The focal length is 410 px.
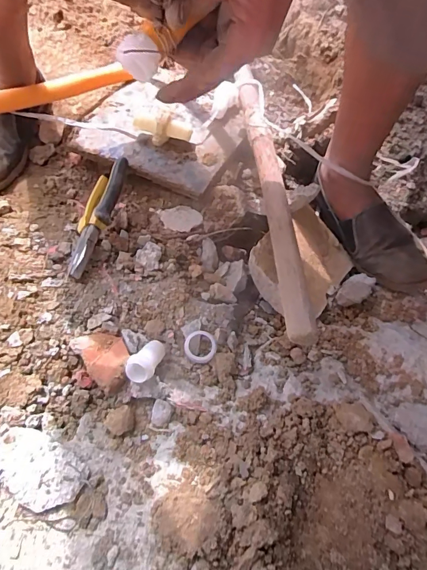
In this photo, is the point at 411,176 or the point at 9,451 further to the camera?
the point at 411,176

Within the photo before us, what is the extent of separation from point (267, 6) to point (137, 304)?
0.339 meters

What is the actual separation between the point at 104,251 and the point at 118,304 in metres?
0.083

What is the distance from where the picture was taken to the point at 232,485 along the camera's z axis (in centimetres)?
38.2

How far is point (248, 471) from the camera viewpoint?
38.9 cm

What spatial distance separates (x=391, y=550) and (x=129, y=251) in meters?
0.431

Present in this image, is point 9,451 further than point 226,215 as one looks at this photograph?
No

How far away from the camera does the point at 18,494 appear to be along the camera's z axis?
0.358m

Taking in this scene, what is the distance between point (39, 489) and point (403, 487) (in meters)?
0.336

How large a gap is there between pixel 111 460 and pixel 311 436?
199 mm

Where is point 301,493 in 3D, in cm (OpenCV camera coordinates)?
(8.1, 19.2, 37.4)

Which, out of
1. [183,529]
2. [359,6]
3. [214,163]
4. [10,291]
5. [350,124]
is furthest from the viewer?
[214,163]

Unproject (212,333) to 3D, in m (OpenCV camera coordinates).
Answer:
(-0.001, 0.058, 0.489)

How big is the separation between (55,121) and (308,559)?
26.74 inches

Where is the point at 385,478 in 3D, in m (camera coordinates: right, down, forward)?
(0.167, 0.187, 0.394)

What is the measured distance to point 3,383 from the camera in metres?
0.417

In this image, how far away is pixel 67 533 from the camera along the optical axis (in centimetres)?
35.0

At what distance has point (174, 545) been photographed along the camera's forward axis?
1.140 ft

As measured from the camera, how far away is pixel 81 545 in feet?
1.131

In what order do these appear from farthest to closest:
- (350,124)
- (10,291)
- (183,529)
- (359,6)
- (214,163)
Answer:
(214,163) > (350,124) > (10,291) > (359,6) > (183,529)

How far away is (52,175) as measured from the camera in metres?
0.632

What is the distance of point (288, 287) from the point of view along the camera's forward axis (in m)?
0.435

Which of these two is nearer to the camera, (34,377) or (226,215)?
(34,377)
